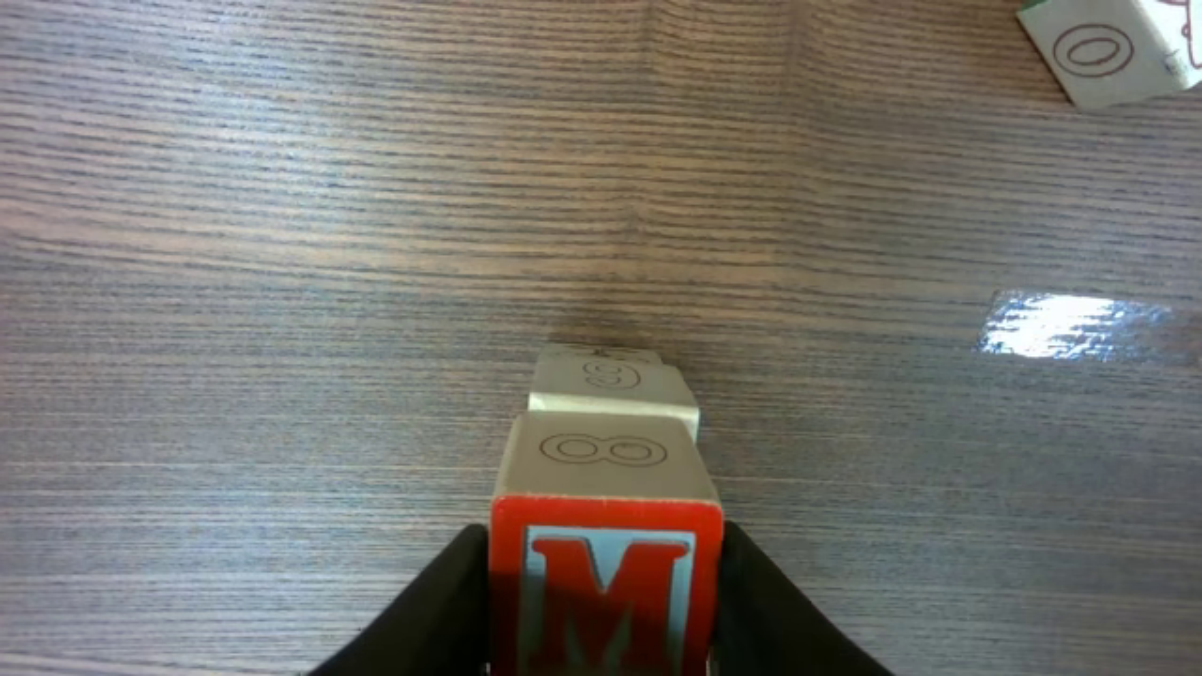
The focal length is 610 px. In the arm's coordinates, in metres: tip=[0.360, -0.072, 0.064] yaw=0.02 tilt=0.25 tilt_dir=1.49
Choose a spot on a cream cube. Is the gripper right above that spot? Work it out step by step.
Cream cube: pixel (609, 376)
Spot straight below the gripper: (596, 555)
Offset right in the picture ~ 0.003 m
Offset up in the picture ~ 0.019 m
Picture right, in the arm's axes = (cos(yaw), sin(yaw)) = (cos(0.02), sin(0.02)) = (1.000, 0.020)
Picture up, in the arm's axes = (-sin(yaw), cos(yaw)) = (-0.020, 1.000)
Move = offset right * picture right + offset up * picture up = 0.003 * (1.000, 0.020) + 0.019 * (-0.020, 1.000) = (0.003, 0.019) m
Target = tip + move = (0.360, -0.072) + (0.003, 0.019) = (0.363, -0.053) m
Length of the move = sqrt(0.003**2 + 0.019**2) = 0.019 m
Lined up (within 0.02 m)? 0.019 < 0.02, so yes
